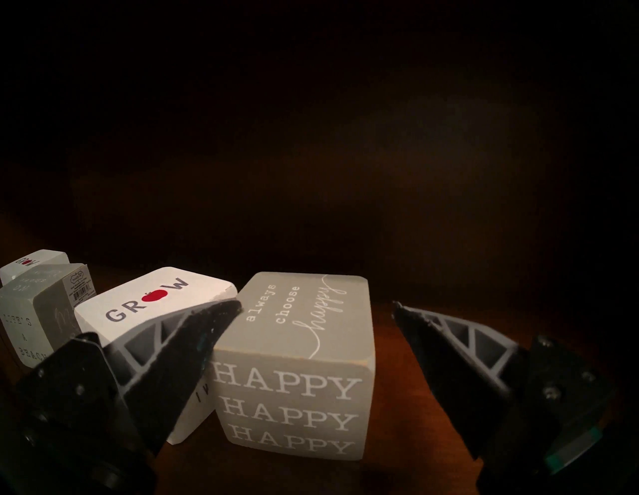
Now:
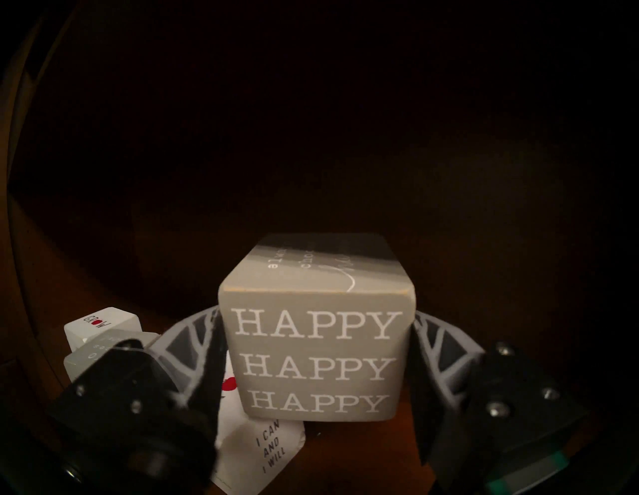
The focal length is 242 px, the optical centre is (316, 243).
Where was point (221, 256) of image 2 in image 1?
[159, 193]
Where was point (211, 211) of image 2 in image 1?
[147, 142]
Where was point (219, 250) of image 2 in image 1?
[156, 186]
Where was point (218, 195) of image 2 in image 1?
[155, 123]
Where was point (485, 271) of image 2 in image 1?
[438, 190]
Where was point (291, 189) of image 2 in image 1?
[235, 108]
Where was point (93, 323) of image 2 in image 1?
[23, 264]
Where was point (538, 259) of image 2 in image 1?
[492, 178]
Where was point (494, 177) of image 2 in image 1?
[448, 92]
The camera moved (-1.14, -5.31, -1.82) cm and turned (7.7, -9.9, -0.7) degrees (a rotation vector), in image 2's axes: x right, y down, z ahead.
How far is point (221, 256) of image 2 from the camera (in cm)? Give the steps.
In image 1: (159, 193)
Lens distortion: too large to triangulate
Estimated depth ≈ 42.2 cm
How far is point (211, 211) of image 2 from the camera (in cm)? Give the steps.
In image 1: (147, 142)
Lens distortion: too large to triangulate
Estimated depth ≈ 41.1 cm
